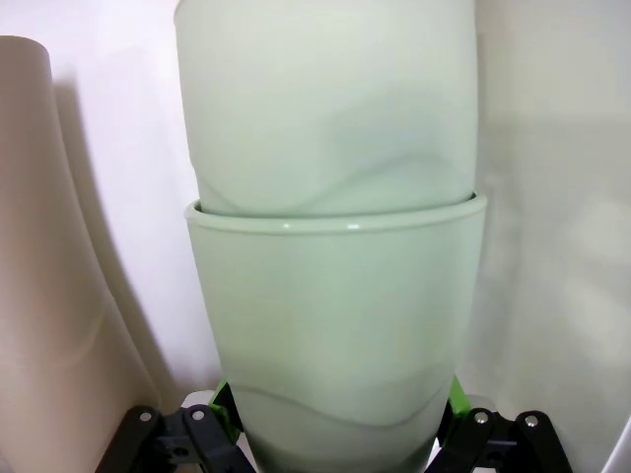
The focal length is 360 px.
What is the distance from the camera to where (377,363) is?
6.6 cm

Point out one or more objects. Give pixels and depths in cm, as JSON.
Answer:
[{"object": "green cups", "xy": [331, 295], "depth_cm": 5.9}]

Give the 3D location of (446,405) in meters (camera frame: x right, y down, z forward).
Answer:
(0.041, 0.049, 0.099)

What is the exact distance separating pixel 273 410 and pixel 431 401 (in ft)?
0.127

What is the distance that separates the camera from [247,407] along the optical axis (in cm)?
8.3

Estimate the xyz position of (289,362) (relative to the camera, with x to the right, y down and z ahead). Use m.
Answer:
(-0.005, 0.022, 0.067)

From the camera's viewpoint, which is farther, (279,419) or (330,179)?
(279,419)

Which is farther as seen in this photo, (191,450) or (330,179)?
(191,450)

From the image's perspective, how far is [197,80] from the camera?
0.057 metres

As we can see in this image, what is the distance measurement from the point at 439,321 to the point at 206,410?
0.225ft

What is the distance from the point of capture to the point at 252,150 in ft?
0.182

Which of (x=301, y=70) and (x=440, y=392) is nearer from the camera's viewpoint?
(x=301, y=70)

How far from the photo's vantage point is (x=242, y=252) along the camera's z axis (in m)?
0.061

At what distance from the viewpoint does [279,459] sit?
0.088 metres

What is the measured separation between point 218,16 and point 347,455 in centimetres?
9.9

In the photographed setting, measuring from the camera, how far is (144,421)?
0.279 feet

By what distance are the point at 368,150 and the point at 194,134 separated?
3.4 centimetres

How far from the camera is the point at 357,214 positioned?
2.25 inches
